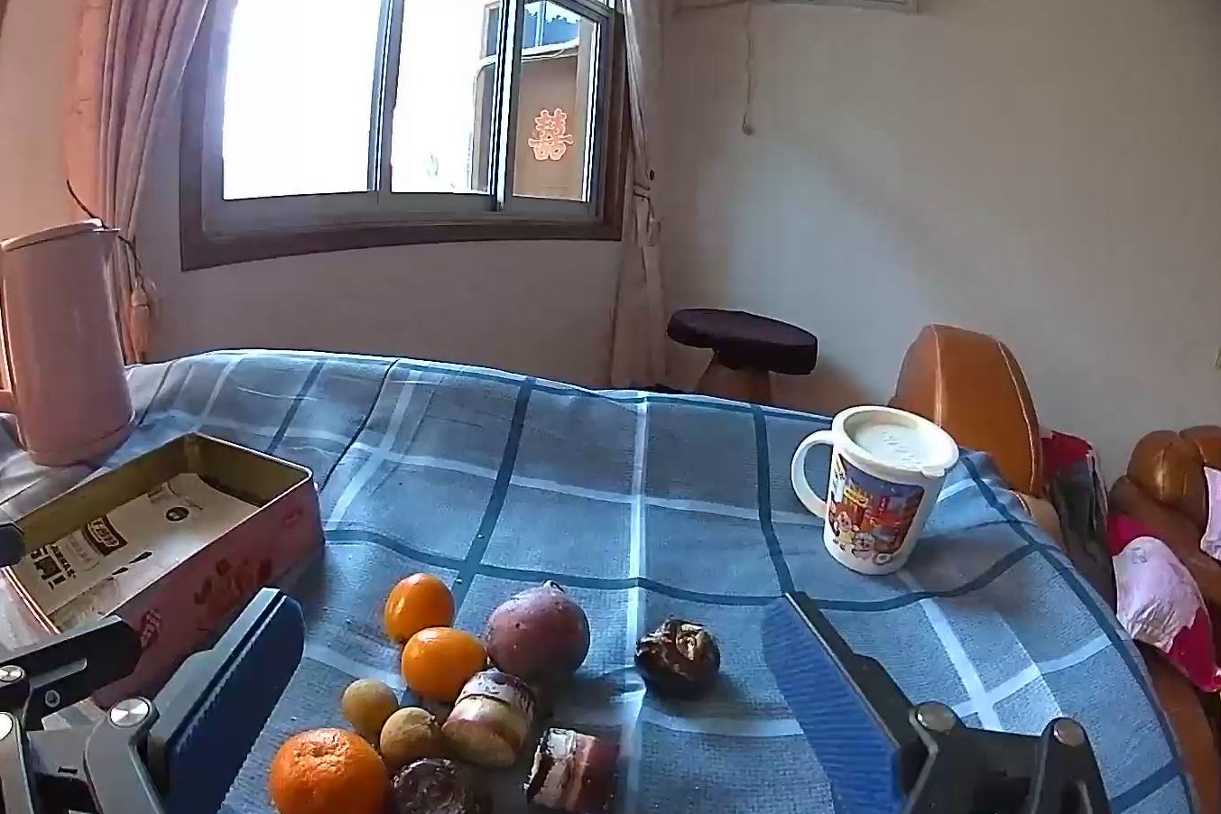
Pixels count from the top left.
| the printed mug/the purple fruit farther from lens | printed mug |
| the purple fruit est. width (centimetres) | 5 |
